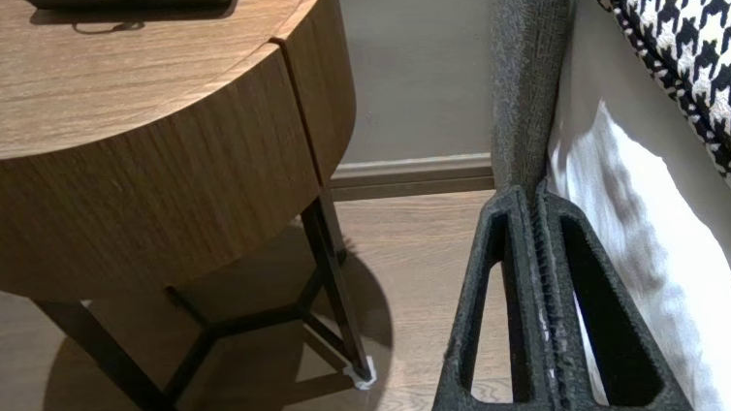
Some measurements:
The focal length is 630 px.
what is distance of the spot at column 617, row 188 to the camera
about 42.3 centimeters

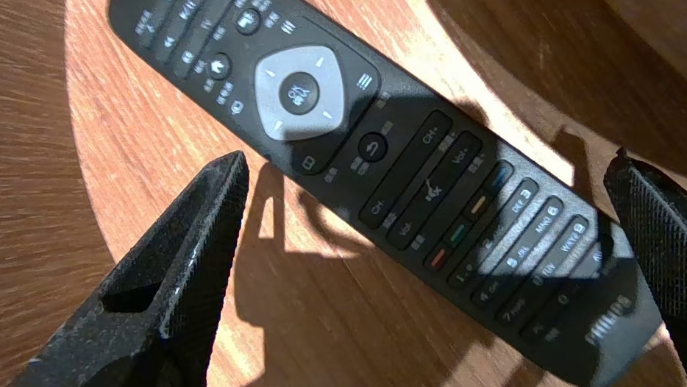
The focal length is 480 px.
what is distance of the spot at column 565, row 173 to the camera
about 14.9 centimeters

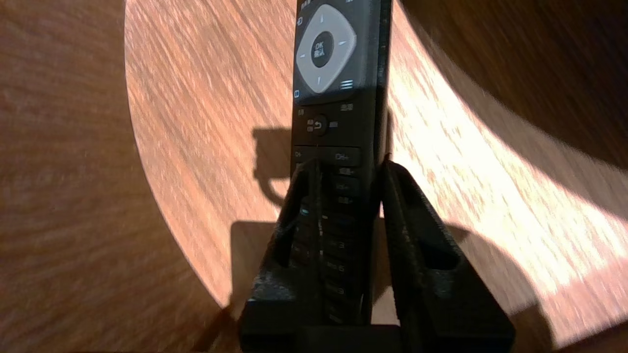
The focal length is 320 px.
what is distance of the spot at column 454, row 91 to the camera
about 13.6 centimeters

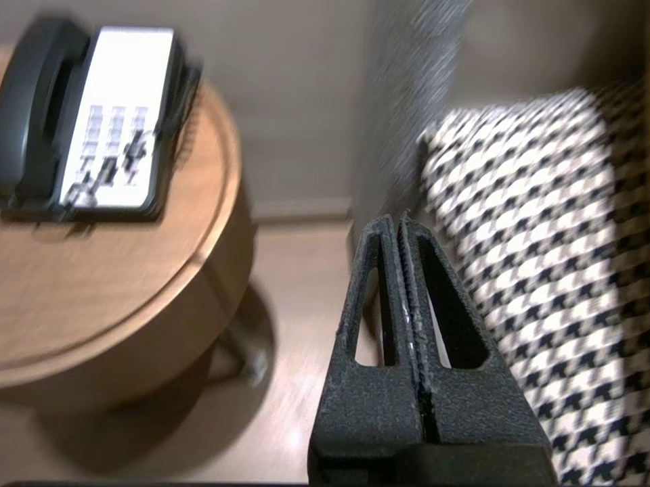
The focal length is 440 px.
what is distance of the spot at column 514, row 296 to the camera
about 32.2 centimeters

